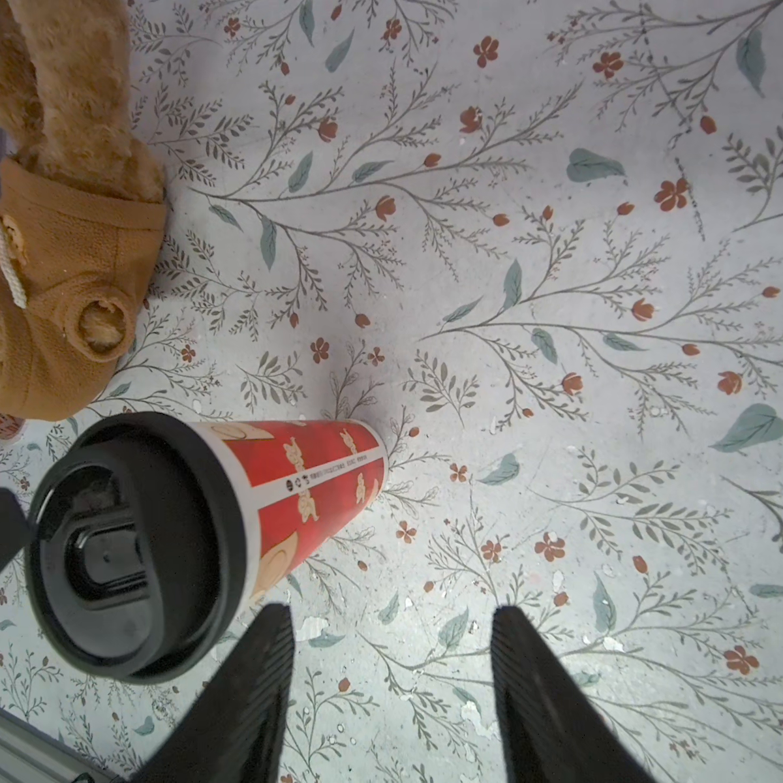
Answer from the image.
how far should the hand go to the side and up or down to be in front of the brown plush Left: 0.220 meters / up: 0.136 meters.
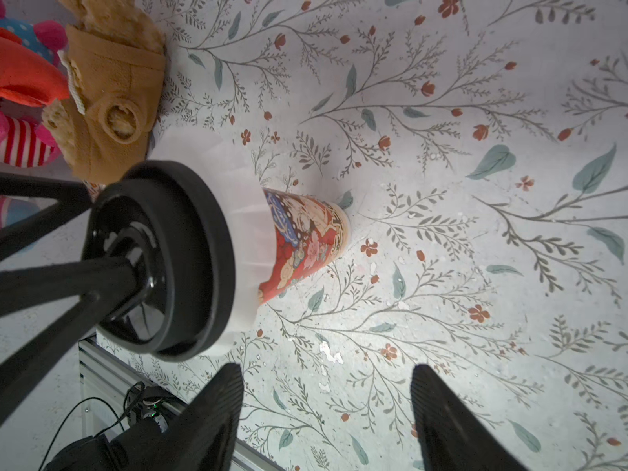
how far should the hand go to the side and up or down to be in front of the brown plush Left: 0.261 meters / up: 0.137 meters.
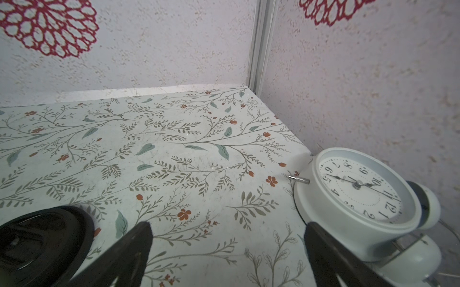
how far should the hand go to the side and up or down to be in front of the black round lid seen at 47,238 Left: 0.178 meters / down: 0.063 meters.
